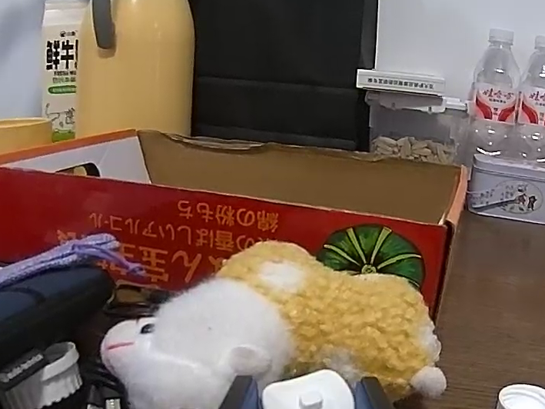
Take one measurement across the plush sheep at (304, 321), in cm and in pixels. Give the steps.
Real size ≈ 13.0 cm
Edges: (106, 335), (427, 313)
Size in pixels = sqrt((427 - 106)^2 + (335 - 313)^2) = 322 px
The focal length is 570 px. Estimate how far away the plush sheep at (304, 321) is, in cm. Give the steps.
Depth = focal length * real size / size in pixels = 570 * 13.0 / 322 = 23.0 cm
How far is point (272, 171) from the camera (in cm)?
53.3
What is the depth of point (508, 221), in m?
0.615
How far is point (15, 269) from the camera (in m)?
0.240
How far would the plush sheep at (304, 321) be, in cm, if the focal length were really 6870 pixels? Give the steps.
Depth = focal length * real size / size in pixels = 6870 * 13.0 / 322 = 277.4 cm
